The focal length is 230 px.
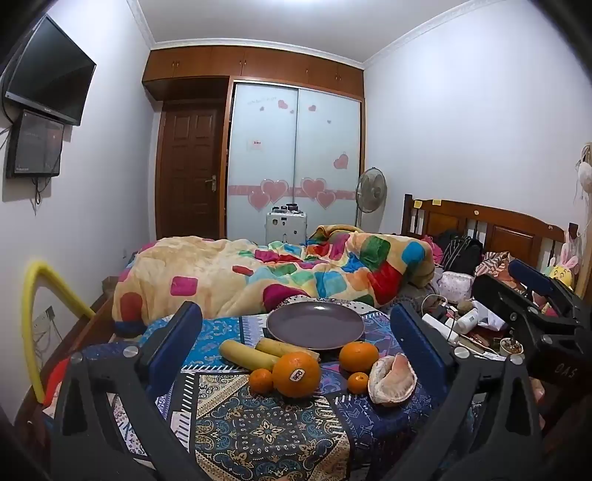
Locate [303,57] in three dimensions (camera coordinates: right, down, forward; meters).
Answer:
(0.077, -2.063, 1.984)

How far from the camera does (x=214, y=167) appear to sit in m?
2.577

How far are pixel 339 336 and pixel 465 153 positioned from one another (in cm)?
152.1

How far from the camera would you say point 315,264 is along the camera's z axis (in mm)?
971

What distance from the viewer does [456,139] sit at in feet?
3.995

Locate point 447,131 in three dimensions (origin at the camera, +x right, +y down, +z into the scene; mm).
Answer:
(1120, -797, 1284)

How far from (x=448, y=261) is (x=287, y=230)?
4.317ft

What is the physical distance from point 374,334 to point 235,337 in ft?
0.908

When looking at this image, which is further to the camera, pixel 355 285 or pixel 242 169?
pixel 242 169

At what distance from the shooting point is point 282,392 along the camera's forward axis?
0.243 m

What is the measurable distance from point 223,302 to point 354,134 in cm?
237.7

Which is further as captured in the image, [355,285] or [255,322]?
[355,285]

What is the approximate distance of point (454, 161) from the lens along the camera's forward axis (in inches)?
49.93

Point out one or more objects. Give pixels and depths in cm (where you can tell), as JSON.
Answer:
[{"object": "blue patterned cloth", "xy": [259, 437]}, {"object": "round purple plate", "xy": [315, 326], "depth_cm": 44.6}]

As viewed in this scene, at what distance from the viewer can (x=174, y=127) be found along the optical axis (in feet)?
7.638

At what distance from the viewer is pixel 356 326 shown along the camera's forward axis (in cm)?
42.0

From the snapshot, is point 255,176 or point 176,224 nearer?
point 255,176

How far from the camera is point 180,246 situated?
86.5 cm
